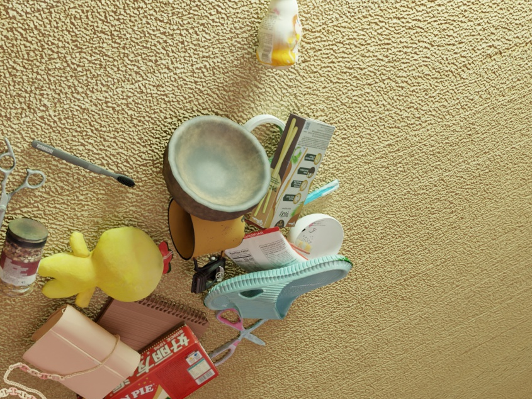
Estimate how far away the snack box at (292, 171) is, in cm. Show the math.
Opposite edges: (313, 119), (269, 227)
Physical size ≈ 19.4 cm
Apparent size = √((313 − 269)² + (227 − 119)²) = 117 px
Focal length ≈ 580 px
Depth = focal length × physical size / apparent size = 580 × 19.4 / 117 = 96.2 cm
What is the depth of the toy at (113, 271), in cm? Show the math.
Opposite edges: (37, 273), (170, 259)
Physical size ≈ 20.7 cm
Apparent size = √((170 − 37)² + (273 − 259)²) = 134 px
Depth = focal length × physical size / apparent size = 580 × 20.7 / 134 = 89.6 cm
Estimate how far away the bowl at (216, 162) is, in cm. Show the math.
Opposite edges: (162, 168), (270, 168)
Physical size ≈ 16.0 cm
Apparent size = 270 − 162 = 108 px
Depth = focal length × physical size / apparent size = 580 × 16.0 / 108 = 85.9 cm
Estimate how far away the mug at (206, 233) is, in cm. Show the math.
Opposite edges: (168, 225), (245, 225)
Physical size ≈ 12.4 cm
Apparent size = 245 − 168 = 77 px
Depth = focal length × physical size / apparent size = 580 × 12.4 / 77 = 93.4 cm
